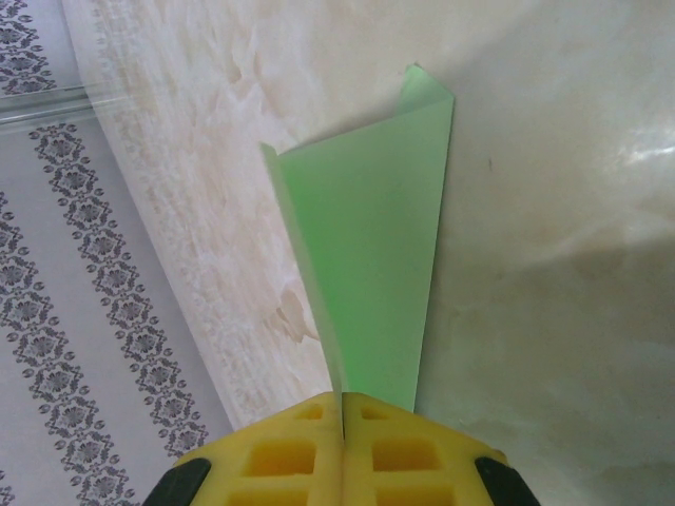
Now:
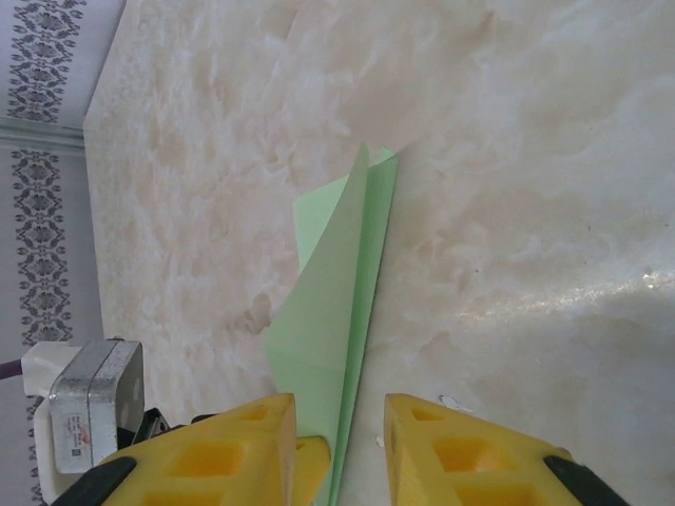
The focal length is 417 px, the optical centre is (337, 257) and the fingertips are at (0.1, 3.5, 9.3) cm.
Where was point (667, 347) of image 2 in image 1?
out of view
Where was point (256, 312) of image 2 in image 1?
[289, 313]
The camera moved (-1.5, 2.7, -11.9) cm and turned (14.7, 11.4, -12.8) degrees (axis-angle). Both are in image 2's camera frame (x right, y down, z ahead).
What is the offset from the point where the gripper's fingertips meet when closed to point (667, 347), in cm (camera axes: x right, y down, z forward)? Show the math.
Same point in image 1: out of view, so can't triangulate
Depth by eye ≈ 12.1 cm
Right of the camera ≈ 9.7 cm
Down from the camera ≈ 2.7 cm
Offset = (right, down, depth) − fingertips = (9.7, 2.7, 12.1) − (0.1, 3.5, 9.3) = (9.6, -0.8, 2.8) cm
Would the fingertips close on that exact spot? no
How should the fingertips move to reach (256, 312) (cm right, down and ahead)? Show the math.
Same point in image 1: (289, 313)
Lens distortion: small
Without the rotation = (289, 313) rotated by (-14.7, -11.4, 12.8) degrees = (170, 410)
Disparity in y = 410 − 312 = 98 px
Pixels from centre = 410 − 257 = 153 px
Depth = (focal length × move down − pixels from centre × move ahead) ÷ disparity = (417 × 2.7 − 153 × (-11.9)) ÷ 98 = (1125.9 − (-1820.7)) ÷ 98 = 2946.6 ÷ 98 = 30.1 cm
Right of the camera = (x − centre x) × depth ÷ focal length = (256 − 337) × 30.1 ÷ 417 = -5.8 cm
Down from the camera = (y − centre y) × depth ÷ focal length = (312 − 257) × 30.1 ÷ 417 = 4.0 cm
Offset = (right, down, depth) − fingertips = (-5.8, 4.0, 30.1) − (0.1, 3.5, 9.3) = (-5.9, 0.5, 20.8) cm
Would the fingertips close on that exact spot? no
